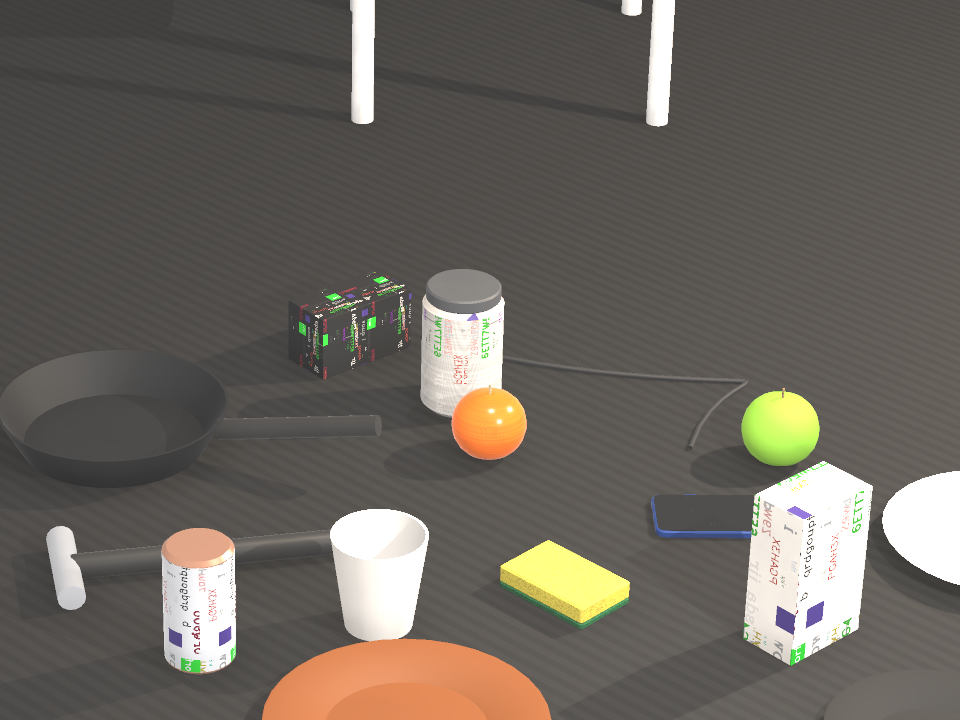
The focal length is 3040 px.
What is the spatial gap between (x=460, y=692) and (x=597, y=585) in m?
0.202

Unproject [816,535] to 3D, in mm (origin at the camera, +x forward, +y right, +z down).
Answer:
(2772, 307, 160)

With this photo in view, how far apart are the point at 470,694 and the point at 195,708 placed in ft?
0.817

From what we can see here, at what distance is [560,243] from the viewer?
359.8cm

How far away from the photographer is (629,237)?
3618 millimetres

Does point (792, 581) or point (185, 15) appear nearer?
point (792, 581)

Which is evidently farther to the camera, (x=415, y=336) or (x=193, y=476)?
(x=415, y=336)

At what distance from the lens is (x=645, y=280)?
11.544ft

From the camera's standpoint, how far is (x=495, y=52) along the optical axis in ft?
13.488

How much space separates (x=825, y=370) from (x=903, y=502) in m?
0.313

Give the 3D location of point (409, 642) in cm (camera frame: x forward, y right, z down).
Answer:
(281.5, -6.5, 26.2)

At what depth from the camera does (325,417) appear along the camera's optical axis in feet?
10.110

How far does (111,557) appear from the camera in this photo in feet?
9.563

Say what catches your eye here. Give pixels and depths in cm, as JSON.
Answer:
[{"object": "box", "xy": [807, 562], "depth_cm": 277.8}]

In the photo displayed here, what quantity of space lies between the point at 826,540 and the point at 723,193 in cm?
101.8

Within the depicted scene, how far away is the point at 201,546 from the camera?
2751 millimetres

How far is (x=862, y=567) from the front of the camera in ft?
9.338

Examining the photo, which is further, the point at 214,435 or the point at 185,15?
the point at 185,15
